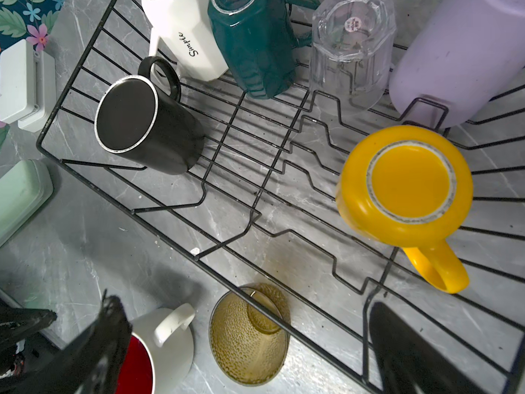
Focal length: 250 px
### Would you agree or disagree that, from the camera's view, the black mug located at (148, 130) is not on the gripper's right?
agree

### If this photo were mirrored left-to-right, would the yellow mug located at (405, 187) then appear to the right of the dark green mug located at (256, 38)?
no

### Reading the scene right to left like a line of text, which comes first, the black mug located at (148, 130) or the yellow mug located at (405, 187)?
the yellow mug

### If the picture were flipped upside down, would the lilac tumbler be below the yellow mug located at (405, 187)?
yes

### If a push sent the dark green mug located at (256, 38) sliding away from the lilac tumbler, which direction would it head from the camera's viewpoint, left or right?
left

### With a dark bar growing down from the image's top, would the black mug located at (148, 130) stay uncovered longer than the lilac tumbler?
yes

